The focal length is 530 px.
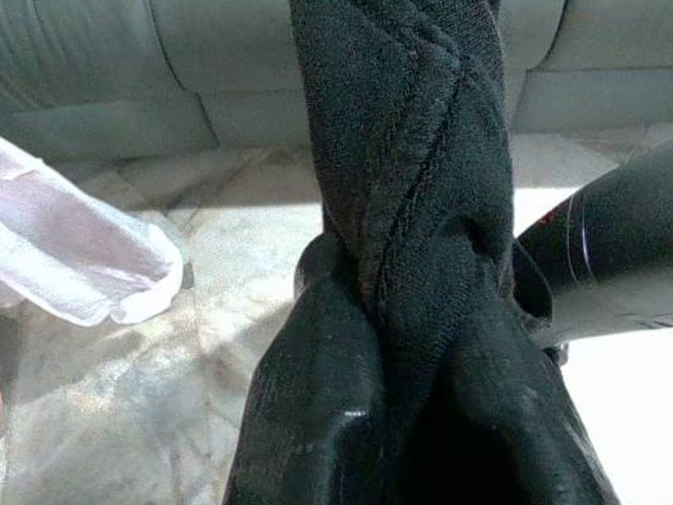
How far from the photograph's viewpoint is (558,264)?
0.959 ft

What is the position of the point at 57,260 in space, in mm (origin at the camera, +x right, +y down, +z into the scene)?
(-306, 8, 582)

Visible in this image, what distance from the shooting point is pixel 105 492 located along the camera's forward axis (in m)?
0.79

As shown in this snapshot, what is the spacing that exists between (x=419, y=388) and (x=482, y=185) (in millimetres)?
27

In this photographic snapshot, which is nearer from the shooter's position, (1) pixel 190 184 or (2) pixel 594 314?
(2) pixel 594 314

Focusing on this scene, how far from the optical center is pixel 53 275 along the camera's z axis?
1.929ft

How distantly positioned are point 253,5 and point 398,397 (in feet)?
2.33

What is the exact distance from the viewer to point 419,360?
2.53 inches

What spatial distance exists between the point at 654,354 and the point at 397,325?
0.88m

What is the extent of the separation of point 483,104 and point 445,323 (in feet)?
0.10

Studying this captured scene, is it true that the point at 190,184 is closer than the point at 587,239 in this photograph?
No

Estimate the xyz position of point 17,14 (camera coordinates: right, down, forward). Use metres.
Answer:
(-0.414, -0.308, 0.676)

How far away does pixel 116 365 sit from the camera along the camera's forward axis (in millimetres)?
881

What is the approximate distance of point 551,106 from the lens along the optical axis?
33.26 inches

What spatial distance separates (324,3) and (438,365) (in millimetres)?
55

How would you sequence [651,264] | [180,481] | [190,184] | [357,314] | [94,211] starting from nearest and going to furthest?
[357,314], [651,264], [94,211], [180,481], [190,184]

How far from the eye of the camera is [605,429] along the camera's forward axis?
2.423 feet

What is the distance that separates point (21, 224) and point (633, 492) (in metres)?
0.81

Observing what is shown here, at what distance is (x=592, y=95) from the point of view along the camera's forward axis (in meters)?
0.83

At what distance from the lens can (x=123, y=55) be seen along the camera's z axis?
711mm

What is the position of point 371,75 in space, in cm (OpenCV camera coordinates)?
(0.5, -2.5, 7.3)

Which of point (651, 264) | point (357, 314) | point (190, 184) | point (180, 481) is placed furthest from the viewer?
point (190, 184)

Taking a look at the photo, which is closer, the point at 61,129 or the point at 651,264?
the point at 651,264
